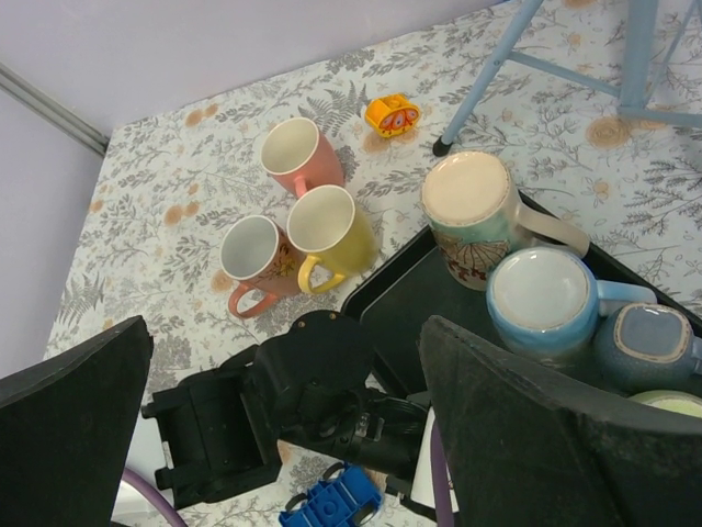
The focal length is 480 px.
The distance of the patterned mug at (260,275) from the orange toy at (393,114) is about 26.3 cm.
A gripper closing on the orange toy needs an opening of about 5.7 cm.
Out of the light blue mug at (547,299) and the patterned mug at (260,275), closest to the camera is the light blue mug.
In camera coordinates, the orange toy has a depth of 58.8 cm.
